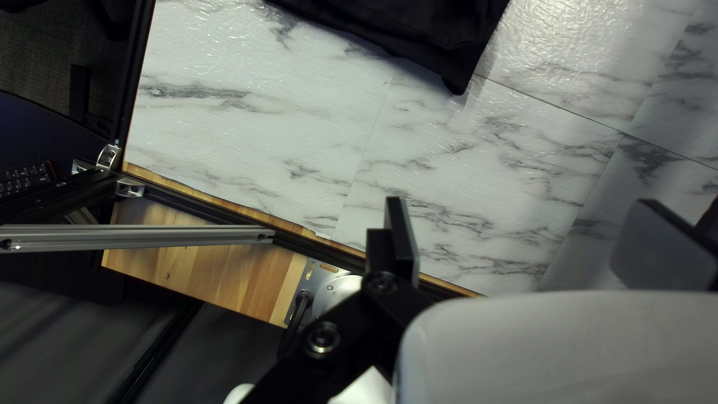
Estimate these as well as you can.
Operator: what depth is point (411, 19) at
Measure in mm. Roughly is fine. Just the number.
Robot: 465
Operator: Depth-wise, point (380, 279) or point (459, 378): which comes first?
Robot: point (459, 378)
Operator: distance from point (459, 378) to point (411, 19)? Measure in mm. Roughly is fine. Just the number.
Robot: 473
Operator: For this image, is point (303, 371) less than 37 mm away from the camera?
Robot: no
Operator: Who's farther from the camera here, point (600, 142) or point (466, 302)?
Robot: point (600, 142)
Operator: What is the distance between the camera and point (248, 246)? Measure in mm. Roughly is fine. Just the number.
Robot: 585
Operator: Q: distance between point (600, 142) and point (303, 371)? Measure in mm. Roughly is fine. Just the number.
Robot: 558
